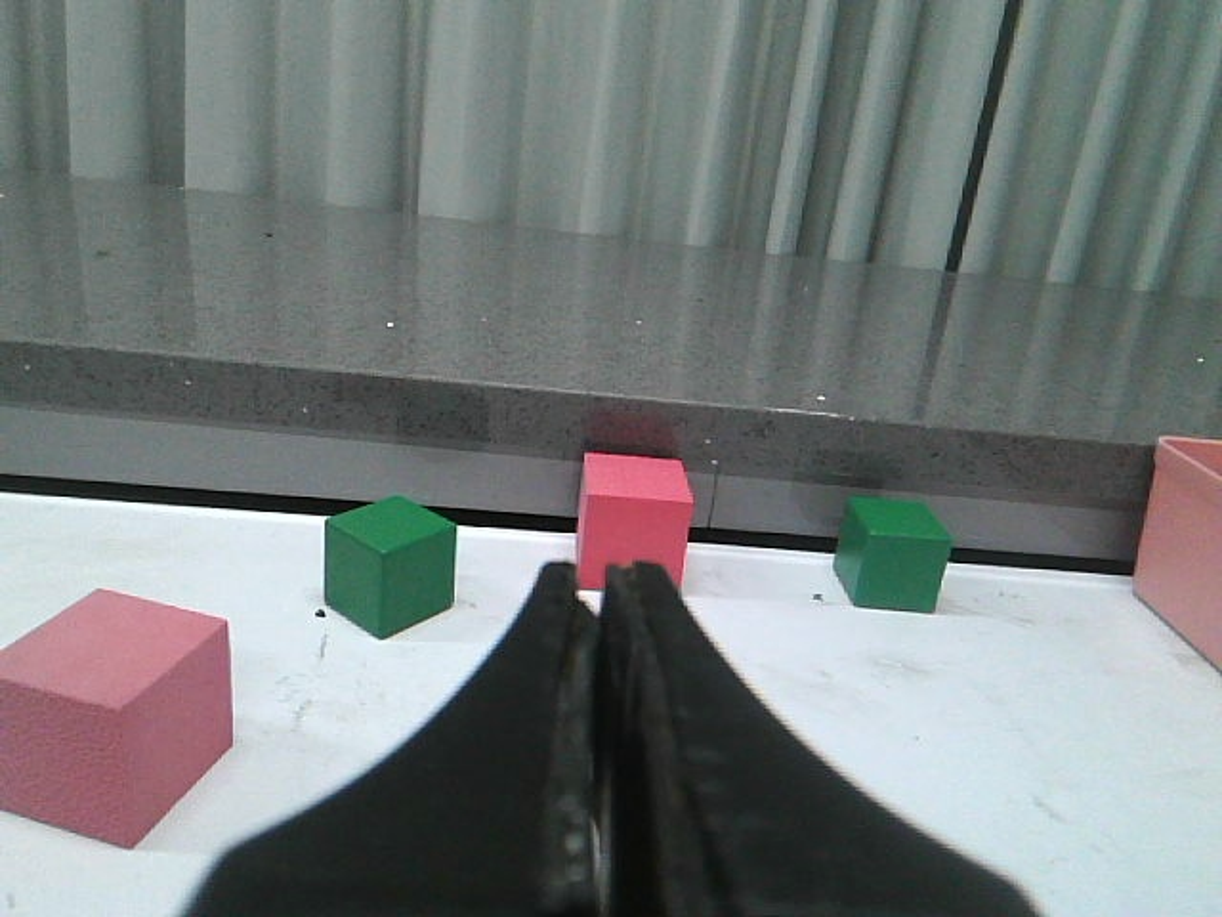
> Let me check the distance from the green cube at x=388, y=577 to the red cube at x=634, y=514.
A: 13.6cm
B: 25.5cm
A
> For my lab report, what is the width of the green cube at x=388, y=577?
A: 6.3cm
B: 3.8cm
A
